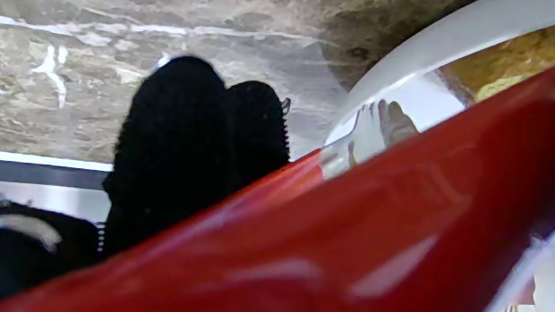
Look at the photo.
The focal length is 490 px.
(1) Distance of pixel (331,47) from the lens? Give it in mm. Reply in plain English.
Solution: Somewhere near 238 millimeters.
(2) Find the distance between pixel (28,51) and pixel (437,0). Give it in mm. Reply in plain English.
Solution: My estimate is 189 millimeters.
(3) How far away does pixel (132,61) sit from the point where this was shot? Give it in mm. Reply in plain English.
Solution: Approximately 246 millimeters.
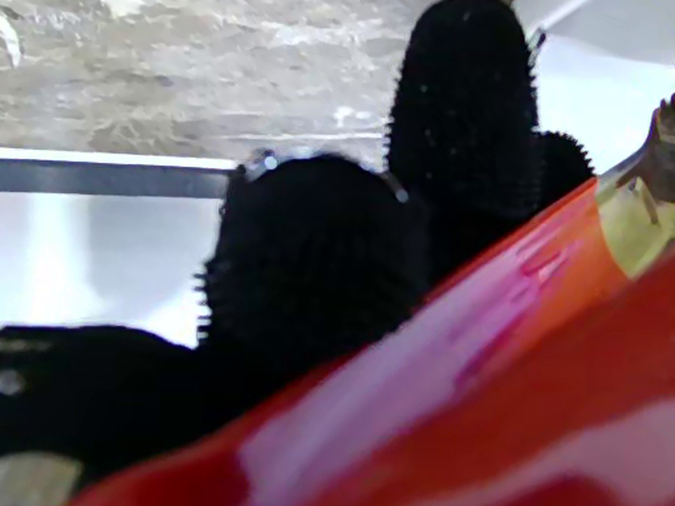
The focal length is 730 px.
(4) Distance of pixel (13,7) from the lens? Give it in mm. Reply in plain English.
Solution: Somewhere near 233 millimeters.
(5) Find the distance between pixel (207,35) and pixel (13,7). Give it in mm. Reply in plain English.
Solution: My estimate is 57 millimeters.
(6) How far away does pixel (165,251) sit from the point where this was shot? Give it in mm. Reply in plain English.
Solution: Approximately 490 millimeters.
